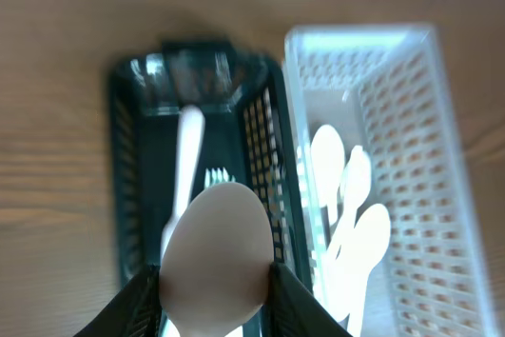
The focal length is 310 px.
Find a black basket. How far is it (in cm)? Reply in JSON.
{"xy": [221, 79], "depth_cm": 25.7}
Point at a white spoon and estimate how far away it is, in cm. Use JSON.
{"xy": [219, 255], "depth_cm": 8.7}
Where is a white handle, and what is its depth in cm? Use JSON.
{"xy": [191, 124], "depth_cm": 28.8}
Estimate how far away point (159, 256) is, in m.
0.271
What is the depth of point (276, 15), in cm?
33.0
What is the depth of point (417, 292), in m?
0.288
